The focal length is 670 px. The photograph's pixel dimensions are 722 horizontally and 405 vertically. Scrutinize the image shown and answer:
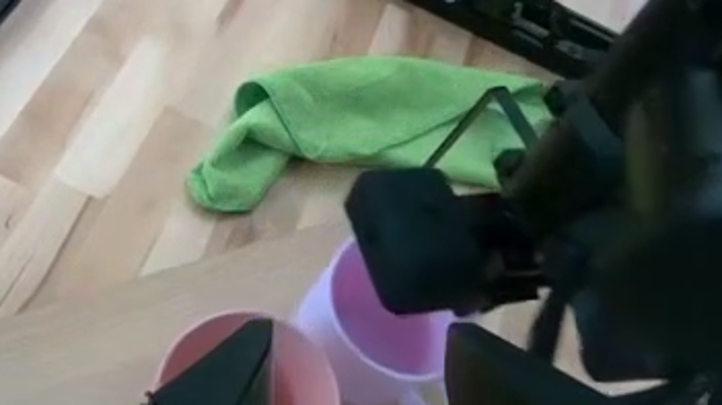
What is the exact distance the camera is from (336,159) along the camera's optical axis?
1.721ft

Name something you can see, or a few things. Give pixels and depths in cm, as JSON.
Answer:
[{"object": "lilac mug", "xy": [387, 346], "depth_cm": 36.2}, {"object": "pink cup", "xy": [301, 395], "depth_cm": 31.2}]

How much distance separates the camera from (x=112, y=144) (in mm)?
484

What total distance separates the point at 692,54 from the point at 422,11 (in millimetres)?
487

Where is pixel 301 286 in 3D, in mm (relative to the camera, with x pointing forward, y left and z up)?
(435, 40, -56)

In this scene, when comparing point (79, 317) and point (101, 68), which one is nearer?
point (79, 317)

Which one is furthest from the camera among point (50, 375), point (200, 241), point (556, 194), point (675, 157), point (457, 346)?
point (200, 241)

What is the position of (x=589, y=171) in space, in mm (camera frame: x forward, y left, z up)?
(255, -83, 11)

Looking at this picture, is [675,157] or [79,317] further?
[79,317]

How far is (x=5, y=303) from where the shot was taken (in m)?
0.404

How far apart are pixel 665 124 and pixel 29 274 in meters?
0.383

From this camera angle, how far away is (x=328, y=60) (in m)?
0.595

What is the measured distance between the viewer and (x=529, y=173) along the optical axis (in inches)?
11.04

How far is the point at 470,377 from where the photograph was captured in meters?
0.094

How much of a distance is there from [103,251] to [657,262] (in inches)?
14.29

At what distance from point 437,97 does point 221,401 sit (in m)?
0.540

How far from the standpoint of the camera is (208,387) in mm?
77

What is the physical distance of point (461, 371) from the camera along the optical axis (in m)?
0.099
